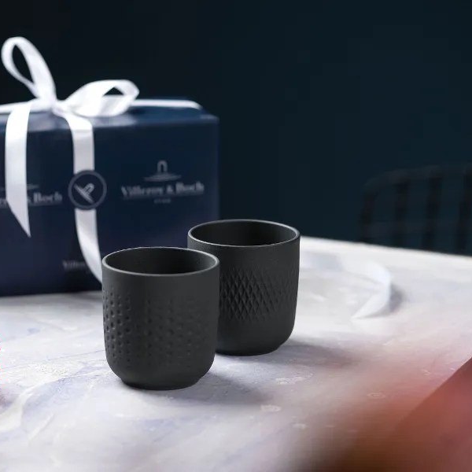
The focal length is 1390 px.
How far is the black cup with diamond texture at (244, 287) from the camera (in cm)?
96.9
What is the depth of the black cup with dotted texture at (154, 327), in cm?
90.3
